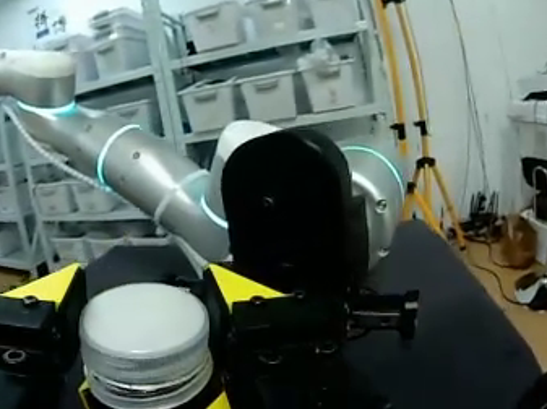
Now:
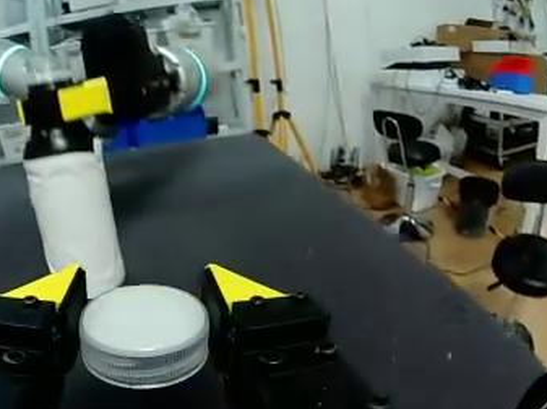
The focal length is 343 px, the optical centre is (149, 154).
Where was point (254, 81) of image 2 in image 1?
[399, 126]
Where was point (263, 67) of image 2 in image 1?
[407, 107]
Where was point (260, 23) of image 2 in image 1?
[400, 56]
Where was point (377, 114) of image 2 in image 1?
[527, 161]
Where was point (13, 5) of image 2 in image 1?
[134, 46]
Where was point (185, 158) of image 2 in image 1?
hidden
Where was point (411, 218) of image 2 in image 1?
out of view
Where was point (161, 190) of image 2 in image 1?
hidden
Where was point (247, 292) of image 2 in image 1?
on the gripper
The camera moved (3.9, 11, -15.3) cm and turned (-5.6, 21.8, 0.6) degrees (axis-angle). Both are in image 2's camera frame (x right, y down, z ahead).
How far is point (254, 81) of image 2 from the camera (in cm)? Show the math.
Same point in image 1: (399, 126)
Lens distortion: too large to triangulate
Depth ~ 172.7 cm
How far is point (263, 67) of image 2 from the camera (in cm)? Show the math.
Same point in image 1: (407, 107)
Lens distortion: too large to triangulate
Depth ~ 213.0 cm
